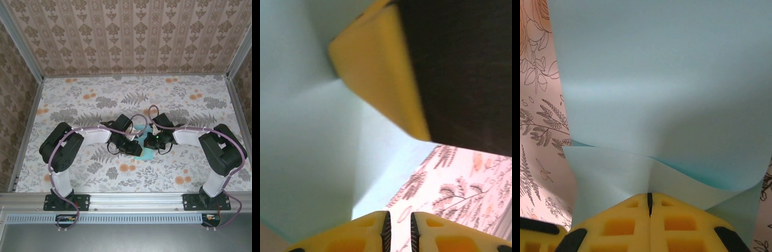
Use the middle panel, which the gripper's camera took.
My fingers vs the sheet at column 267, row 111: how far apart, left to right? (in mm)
Left 41 millimeters

